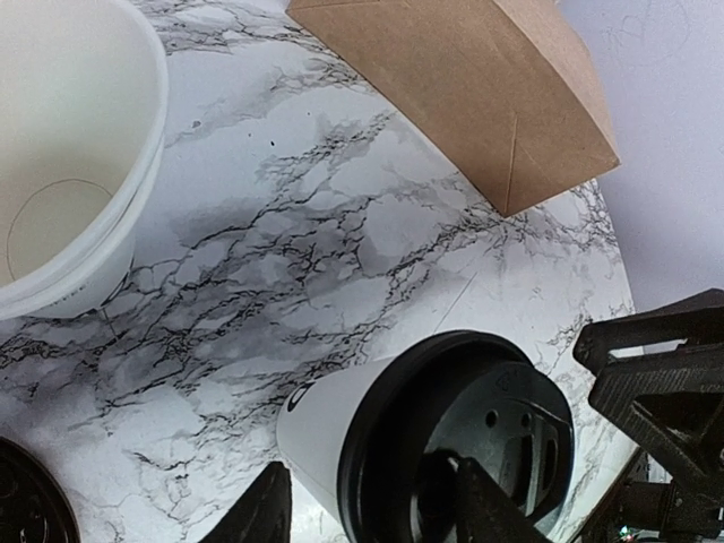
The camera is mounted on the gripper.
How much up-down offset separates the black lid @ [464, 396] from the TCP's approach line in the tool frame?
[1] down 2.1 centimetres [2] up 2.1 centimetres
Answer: 2
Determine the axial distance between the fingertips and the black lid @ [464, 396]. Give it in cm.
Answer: 1.0 centimetres
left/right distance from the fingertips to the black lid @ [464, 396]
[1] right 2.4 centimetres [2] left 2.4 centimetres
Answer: 1
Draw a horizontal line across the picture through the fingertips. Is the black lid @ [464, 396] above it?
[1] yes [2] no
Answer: 1
